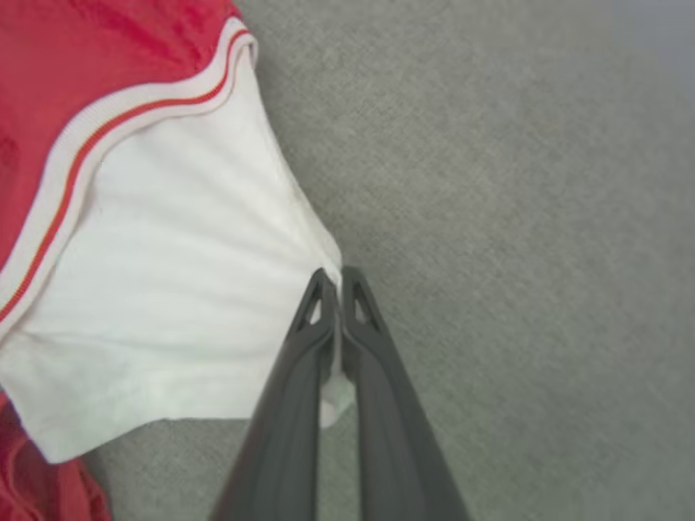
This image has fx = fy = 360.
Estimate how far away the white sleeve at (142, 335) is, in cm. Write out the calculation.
Physical size ≈ 13.2 cm
Opposite edges: (53, 462), (277, 145)
Size in the image = √((277 − 53)² + (462 − 145)²) = 388 px
Depth = focal length × physical size / size in the image = 360 × 13.2 / 388 = 12.2 cm
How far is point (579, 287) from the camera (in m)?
0.15
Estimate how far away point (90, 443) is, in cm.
12.0
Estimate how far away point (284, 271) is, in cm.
12.8
